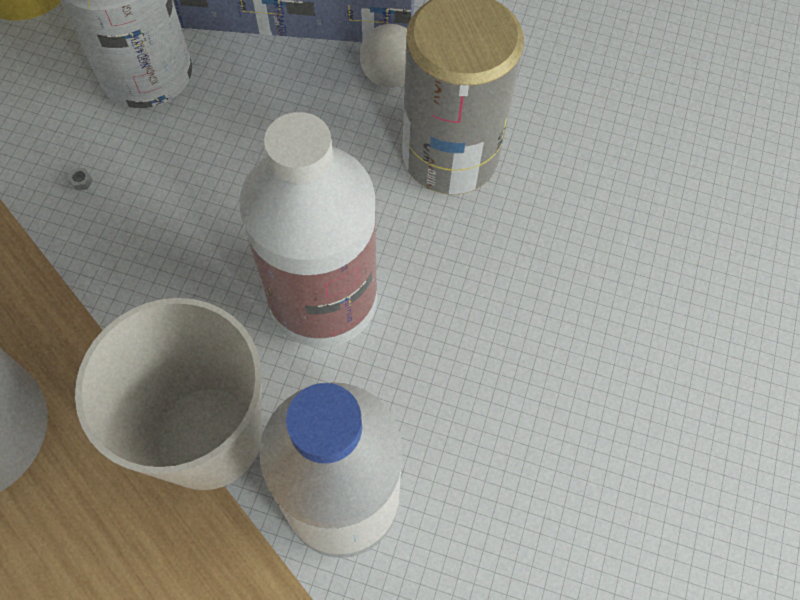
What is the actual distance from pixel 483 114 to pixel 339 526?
247 millimetres

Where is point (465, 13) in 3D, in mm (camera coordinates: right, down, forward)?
(37, -161, 476)

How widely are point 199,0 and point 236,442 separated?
0.35m

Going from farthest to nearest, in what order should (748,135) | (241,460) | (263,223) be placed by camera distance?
1. (748,135)
2. (241,460)
3. (263,223)

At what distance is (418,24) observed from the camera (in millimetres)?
472

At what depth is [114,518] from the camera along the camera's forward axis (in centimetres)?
47.6

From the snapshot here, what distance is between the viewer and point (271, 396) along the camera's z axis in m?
0.51

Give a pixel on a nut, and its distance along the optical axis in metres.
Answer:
(77, 175), 0.567 metres

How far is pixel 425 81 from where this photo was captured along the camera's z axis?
18.57 inches

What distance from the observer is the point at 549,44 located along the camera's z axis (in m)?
0.62

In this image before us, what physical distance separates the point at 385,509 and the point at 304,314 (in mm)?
127

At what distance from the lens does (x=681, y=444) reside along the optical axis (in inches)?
19.71

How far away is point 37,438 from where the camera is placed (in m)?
0.48

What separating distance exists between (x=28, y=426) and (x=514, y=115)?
0.37m

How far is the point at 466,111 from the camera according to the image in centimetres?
48.3

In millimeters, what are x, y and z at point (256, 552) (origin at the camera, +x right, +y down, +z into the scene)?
(-80, 140, 470)

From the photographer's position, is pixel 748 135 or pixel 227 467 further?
pixel 748 135
